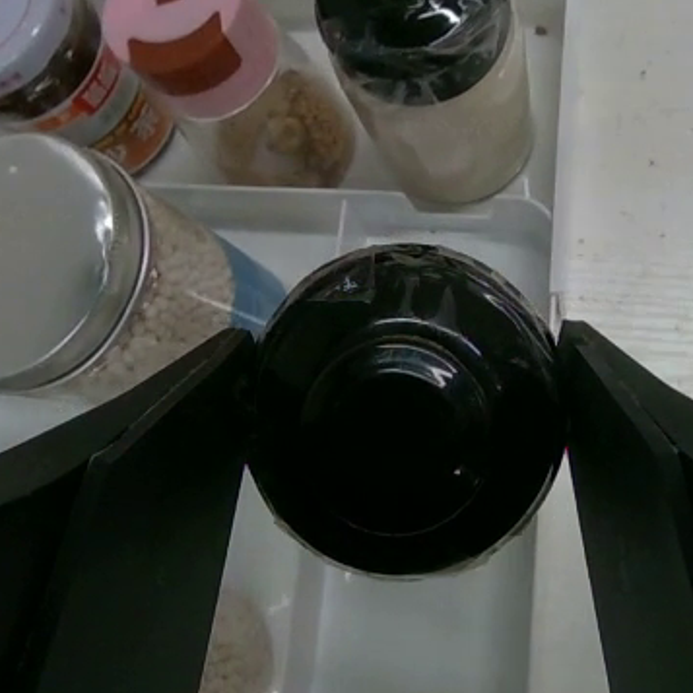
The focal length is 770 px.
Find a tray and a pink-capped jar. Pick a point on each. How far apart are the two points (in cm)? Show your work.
Tray: at (354, 635), depth: about 27.3 cm
Pink-capped jar: at (266, 119), depth: about 27.0 cm
Offset in the image plane: about 18.7 cm
Depth offset = 27.3 - 27.0 = 0.3 cm
Straight-line distance = sqrt(offset in the image plane^2 + depth offset^2) = sqrt(18.7^2 + 0.3^2) = 18.7 cm
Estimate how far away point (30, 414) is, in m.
0.32
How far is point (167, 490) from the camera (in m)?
0.10
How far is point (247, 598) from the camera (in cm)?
28.1
